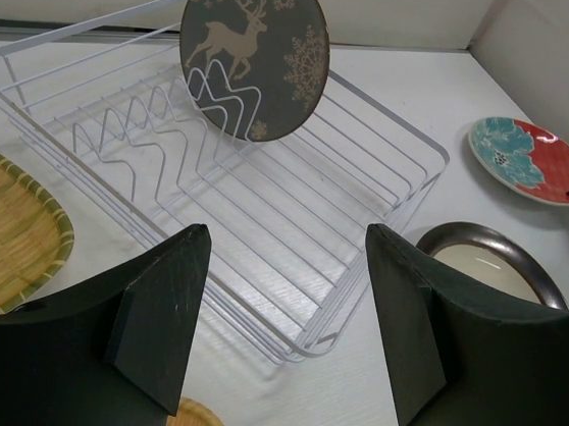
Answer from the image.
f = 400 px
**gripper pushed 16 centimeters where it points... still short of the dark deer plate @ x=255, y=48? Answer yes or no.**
Yes.

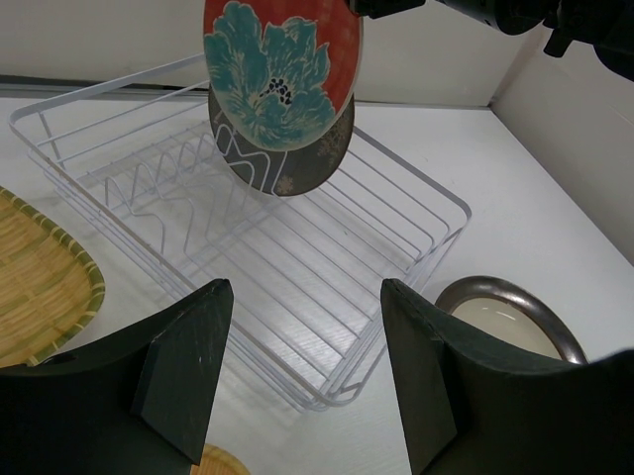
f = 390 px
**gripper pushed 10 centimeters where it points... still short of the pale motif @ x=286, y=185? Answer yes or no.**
Yes.

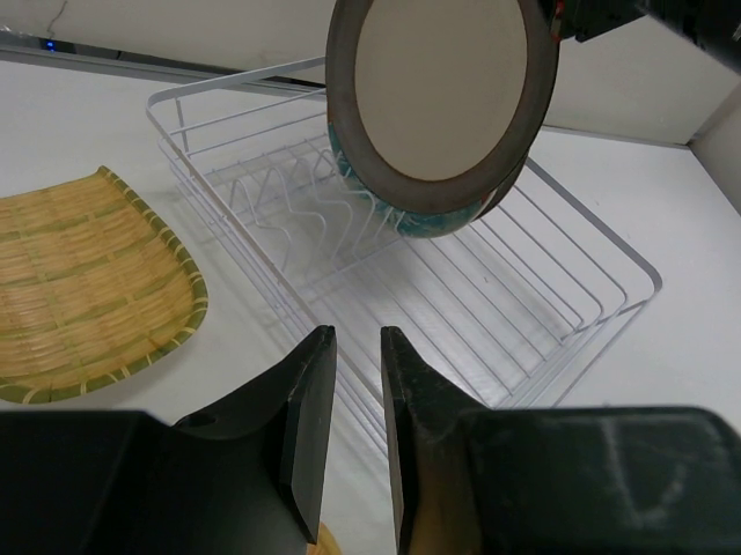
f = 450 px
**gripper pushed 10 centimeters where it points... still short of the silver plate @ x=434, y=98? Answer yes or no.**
Yes.

